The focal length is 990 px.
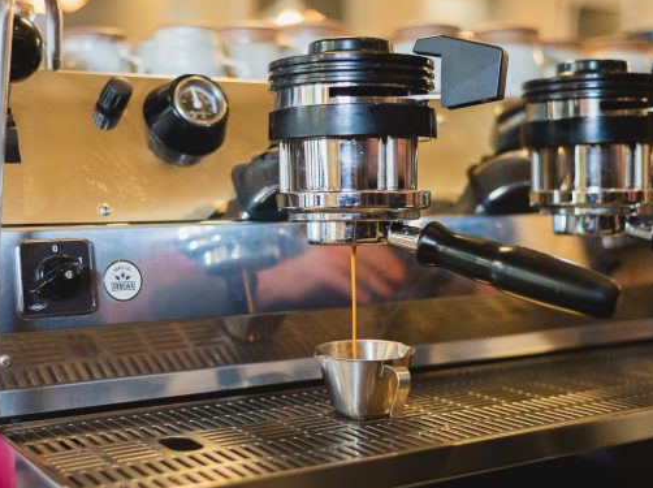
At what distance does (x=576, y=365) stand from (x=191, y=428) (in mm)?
422

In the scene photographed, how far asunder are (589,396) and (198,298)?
333 millimetres

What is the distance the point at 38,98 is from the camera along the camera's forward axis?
792mm

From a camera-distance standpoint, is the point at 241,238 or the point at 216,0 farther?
the point at 216,0

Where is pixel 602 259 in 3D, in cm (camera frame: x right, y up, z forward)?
(30, -2, 106)

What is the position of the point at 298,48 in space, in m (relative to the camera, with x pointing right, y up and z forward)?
(-0.03, 0.21, 1.05)

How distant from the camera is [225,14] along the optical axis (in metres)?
3.51

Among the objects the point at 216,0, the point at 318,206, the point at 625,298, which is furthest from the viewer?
the point at 216,0

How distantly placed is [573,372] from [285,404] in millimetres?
293

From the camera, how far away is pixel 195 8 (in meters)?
3.44

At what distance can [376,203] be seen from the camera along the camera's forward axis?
697 millimetres

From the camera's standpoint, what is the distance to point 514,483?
903 millimetres

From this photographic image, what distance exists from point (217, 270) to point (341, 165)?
0.60ft

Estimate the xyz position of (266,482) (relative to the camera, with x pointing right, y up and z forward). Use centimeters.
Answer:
(-4, -14, 59)

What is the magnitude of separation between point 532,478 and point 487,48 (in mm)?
446

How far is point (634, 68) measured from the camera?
1.17 metres

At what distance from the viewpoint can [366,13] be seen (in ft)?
12.9

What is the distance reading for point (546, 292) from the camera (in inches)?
25.1

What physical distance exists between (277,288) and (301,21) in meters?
0.38

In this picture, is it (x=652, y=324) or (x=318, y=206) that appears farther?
(x=652, y=324)

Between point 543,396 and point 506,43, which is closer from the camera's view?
point 543,396

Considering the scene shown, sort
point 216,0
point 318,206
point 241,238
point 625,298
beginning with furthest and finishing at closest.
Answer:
1. point 216,0
2. point 625,298
3. point 241,238
4. point 318,206

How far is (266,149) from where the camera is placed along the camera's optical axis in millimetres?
877
